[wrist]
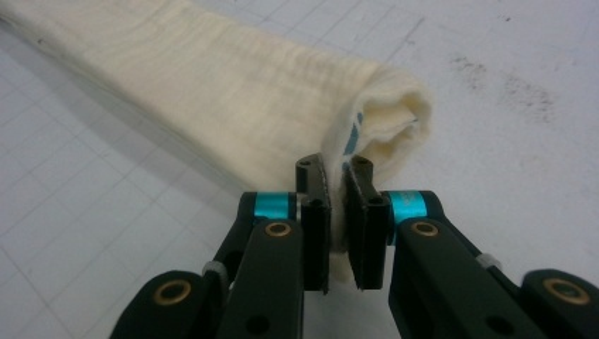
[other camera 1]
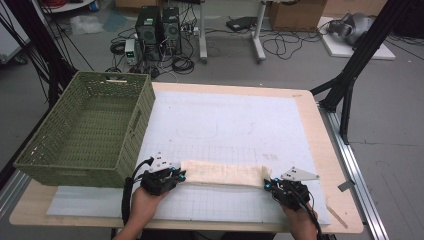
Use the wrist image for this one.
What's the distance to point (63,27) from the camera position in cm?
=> Approximately 16.8 centimeters
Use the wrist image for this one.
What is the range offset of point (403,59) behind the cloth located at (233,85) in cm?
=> Approximately 2.3 centimeters
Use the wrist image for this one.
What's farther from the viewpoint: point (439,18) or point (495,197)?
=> Point (439,18)
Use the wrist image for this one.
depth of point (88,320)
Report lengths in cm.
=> Approximately 10.2 centimeters
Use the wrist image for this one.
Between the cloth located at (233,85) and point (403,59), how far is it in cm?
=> Approximately 8.7 centimeters
